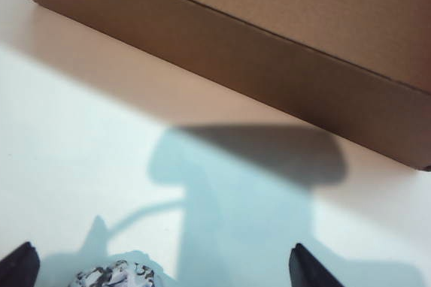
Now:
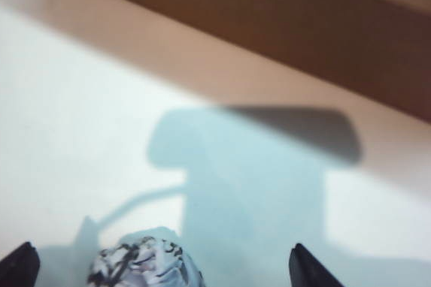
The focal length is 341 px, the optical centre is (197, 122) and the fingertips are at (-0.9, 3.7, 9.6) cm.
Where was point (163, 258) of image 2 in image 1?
[134, 280]
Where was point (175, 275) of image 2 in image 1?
out of view
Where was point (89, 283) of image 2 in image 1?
out of view
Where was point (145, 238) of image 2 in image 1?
[118, 262]
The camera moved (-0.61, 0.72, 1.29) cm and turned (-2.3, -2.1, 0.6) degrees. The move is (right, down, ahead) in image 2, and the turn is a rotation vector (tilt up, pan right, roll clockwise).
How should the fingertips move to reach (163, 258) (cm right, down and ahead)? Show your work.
In image 1: (134, 280)
Lens distortion: small, but there's too little parallax to triangulate reliably
Depth ~ 11.4 cm
Right of the camera = (x - centre x) * depth / focal length = (163 - 197) * 11.4 / 341 = -1.1 cm
Down from the camera = (y - centre y) * depth / focal length = (258 - 122) * 11.4 / 341 = 4.5 cm
From the fingertips = (right, down, depth) - fingertips = (-1.1, 4.5, 11.4) - (-0.9, 3.7, 9.6) = (-0.2, 0.8, 1.8) cm
Between the fingers? maybe
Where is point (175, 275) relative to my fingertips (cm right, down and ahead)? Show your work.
In image 1: out of view, so can't triangulate
Depth ~ 11.3 cm
Right of the camera = (x - centre x) * depth / focal length = (175 - 197) * 11.3 / 341 = -0.7 cm
Down from the camera = (y - centre y) * depth / focal length = (275 - 122) * 11.3 / 341 = 5.1 cm
From the fingertips = (right, down, depth) - fingertips = (-0.7, 5.1, 11.3) - (-0.9, 3.7, 9.6) = (0.2, 1.4, 1.7) cm
Between the fingers? no
